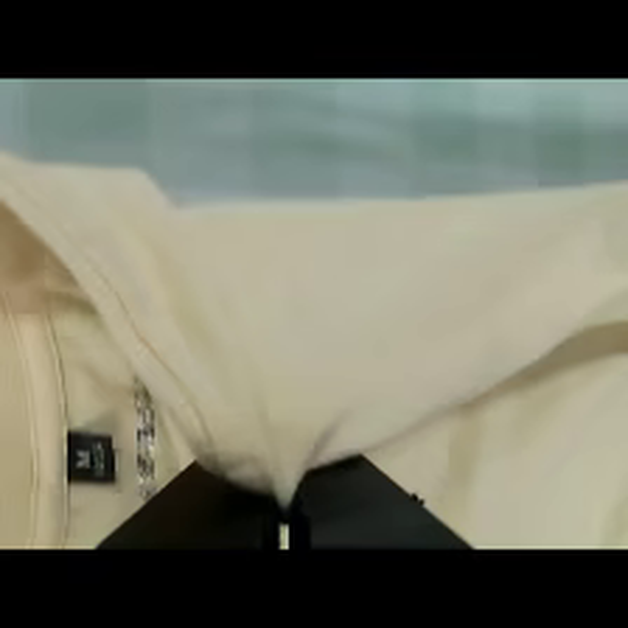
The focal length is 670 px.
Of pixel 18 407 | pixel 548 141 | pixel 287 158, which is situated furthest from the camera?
pixel 548 141

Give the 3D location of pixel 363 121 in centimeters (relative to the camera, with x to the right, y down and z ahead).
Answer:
(2.9, -8.5, 28.0)

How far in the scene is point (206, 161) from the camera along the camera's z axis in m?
0.244

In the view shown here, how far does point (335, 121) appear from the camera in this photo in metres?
0.273

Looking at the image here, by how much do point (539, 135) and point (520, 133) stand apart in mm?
14

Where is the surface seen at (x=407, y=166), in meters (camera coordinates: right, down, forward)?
(0.050, -0.069, 0.292)

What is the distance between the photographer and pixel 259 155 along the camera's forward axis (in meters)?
0.256

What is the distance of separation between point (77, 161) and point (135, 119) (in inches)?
1.03

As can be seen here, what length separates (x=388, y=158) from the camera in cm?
28.7

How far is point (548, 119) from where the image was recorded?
1.112ft

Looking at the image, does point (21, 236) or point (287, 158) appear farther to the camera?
point (287, 158)

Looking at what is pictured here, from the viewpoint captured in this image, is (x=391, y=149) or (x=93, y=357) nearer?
(x=93, y=357)

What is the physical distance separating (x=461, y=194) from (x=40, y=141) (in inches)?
7.16

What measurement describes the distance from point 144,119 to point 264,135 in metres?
0.047

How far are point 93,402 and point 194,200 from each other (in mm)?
80

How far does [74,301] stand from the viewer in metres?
0.214

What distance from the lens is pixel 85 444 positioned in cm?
21.3

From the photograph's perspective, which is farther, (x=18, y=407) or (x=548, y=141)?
(x=548, y=141)

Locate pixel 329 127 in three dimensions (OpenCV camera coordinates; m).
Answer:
(0.015, -0.080, 0.272)

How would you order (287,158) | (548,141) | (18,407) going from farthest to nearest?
(548,141) → (287,158) → (18,407)

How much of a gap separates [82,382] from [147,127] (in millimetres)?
90

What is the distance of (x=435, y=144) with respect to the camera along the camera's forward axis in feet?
0.987

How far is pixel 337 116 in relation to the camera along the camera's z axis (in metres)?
0.274
